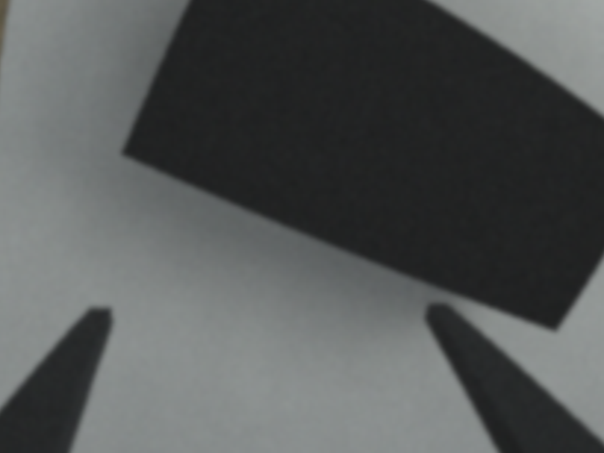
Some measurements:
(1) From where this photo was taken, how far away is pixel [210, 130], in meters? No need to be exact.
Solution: Maybe 0.18 meters.
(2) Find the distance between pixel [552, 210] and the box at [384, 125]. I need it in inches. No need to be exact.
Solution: Best guess: 4 inches.
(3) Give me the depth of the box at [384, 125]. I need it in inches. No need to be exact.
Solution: The box at [384, 125] sits about 8 inches away.
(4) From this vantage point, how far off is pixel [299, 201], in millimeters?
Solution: 198 millimeters or so.
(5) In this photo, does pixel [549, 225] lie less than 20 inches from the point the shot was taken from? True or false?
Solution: true
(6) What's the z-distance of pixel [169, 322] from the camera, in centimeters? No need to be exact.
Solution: Depth: 28 centimeters.
